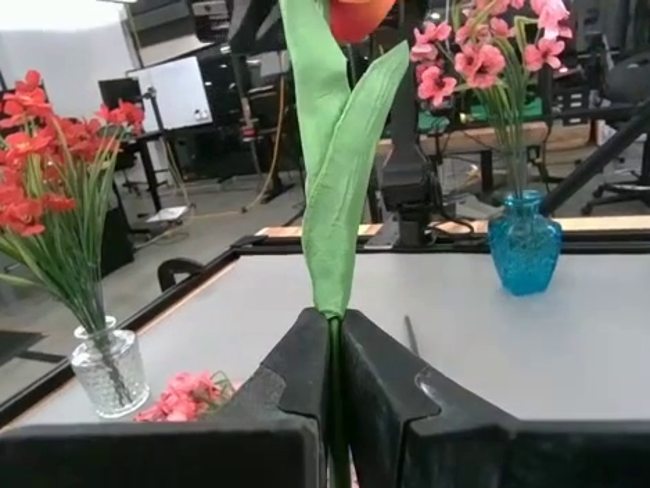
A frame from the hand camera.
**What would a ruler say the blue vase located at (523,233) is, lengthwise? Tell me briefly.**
Around 5.0 in, longest side.

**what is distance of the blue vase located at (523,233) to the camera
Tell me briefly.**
Estimated at 21.7 in.

